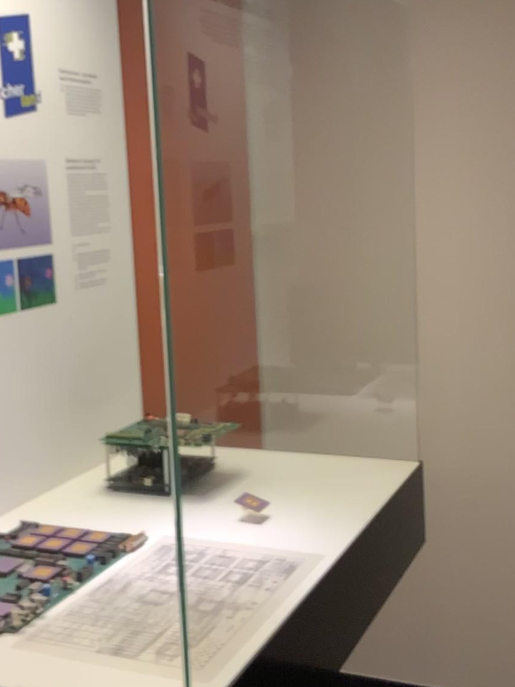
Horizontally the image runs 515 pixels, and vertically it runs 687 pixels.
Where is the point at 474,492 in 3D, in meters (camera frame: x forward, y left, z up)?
(2.46, -0.54, -0.37)

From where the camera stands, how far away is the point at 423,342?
244 cm

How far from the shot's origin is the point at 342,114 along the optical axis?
244 cm

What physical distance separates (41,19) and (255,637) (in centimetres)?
107

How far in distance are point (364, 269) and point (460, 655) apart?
1019 millimetres

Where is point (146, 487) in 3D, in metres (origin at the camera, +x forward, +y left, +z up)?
(1.64, 0.18, -0.24)

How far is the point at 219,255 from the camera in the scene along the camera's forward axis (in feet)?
7.84

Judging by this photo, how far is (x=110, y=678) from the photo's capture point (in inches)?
41.0

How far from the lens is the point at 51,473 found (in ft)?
5.72

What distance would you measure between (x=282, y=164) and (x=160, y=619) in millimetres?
1586

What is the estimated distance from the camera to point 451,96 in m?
2.32

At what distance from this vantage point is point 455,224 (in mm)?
2367

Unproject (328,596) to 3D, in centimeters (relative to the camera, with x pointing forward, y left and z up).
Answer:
(130, -9, -33)

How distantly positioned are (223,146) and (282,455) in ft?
2.85

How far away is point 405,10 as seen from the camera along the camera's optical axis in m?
2.33

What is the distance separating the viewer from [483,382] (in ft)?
7.91
